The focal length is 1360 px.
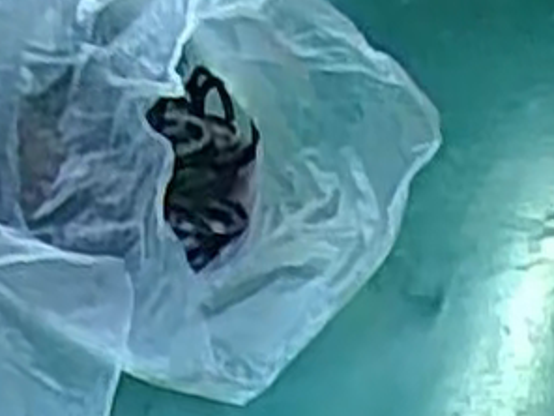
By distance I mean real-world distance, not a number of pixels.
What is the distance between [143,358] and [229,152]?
195 mm

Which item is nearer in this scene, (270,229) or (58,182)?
(58,182)

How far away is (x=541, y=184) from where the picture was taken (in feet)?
2.20

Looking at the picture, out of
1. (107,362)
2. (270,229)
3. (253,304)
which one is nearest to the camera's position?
(107,362)

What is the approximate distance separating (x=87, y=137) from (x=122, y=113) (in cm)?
2.1

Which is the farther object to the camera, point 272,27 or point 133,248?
point 272,27

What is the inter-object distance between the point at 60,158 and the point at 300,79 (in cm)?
15.3

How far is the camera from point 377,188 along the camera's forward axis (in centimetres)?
63.8

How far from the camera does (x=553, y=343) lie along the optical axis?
53.6 centimetres

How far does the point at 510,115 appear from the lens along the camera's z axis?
74.7 centimetres

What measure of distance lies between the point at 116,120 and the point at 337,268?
13.0 cm

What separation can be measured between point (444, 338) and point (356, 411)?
0.205ft

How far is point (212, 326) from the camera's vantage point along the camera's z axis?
56.4 cm

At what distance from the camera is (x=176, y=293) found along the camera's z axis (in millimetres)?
538

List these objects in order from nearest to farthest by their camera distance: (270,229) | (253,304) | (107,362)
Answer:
1. (107,362)
2. (253,304)
3. (270,229)

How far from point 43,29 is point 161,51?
0.05 meters

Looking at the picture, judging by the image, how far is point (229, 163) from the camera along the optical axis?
705mm

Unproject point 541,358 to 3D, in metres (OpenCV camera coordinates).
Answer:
(0.104, 0.059, 0.528)

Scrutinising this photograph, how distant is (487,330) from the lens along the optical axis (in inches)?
22.03

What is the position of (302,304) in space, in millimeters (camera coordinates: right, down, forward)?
(11, 41, 579)

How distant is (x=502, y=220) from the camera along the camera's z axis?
641 millimetres

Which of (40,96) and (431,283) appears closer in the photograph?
(40,96)

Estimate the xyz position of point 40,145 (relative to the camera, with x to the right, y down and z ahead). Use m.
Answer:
(-0.093, -0.025, 0.543)
